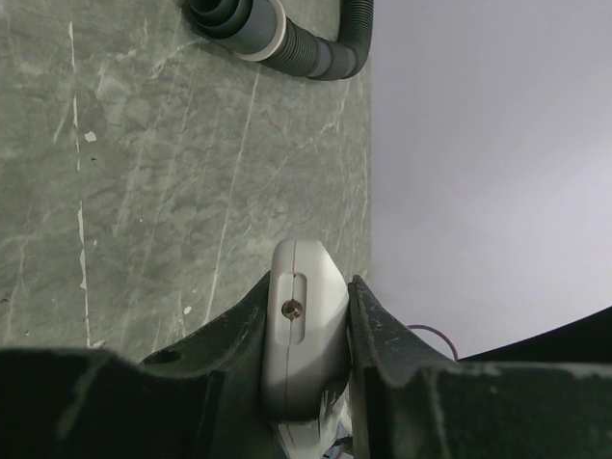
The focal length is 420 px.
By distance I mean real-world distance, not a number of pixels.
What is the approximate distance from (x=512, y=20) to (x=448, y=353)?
611 millimetres

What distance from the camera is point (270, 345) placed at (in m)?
0.100

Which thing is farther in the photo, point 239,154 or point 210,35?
point 239,154

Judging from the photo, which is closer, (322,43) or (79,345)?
(79,345)

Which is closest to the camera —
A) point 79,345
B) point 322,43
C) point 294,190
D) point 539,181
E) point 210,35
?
point 79,345

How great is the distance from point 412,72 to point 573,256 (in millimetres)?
438

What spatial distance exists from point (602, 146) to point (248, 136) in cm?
60.1

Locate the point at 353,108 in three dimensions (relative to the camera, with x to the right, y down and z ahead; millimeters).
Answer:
(78, -199, 681)

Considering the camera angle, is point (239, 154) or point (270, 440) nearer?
point (270, 440)

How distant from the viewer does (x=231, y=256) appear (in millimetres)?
378

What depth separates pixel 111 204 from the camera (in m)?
0.262

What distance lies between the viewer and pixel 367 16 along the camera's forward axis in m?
0.604

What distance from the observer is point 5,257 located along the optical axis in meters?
0.208

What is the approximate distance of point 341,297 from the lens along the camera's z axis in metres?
0.109

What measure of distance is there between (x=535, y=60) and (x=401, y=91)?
233 mm

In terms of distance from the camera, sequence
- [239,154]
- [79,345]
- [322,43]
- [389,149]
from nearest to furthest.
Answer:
[79,345], [239,154], [322,43], [389,149]

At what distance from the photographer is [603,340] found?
4.89 inches

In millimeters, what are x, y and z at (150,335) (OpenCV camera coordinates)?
(-106, 72, 292)

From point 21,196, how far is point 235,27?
0.588ft

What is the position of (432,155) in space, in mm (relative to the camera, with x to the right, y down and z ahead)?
(236, -138, 762)

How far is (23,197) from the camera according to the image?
0.706 ft

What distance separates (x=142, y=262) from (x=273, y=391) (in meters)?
0.215

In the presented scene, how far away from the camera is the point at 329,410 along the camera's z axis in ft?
0.329
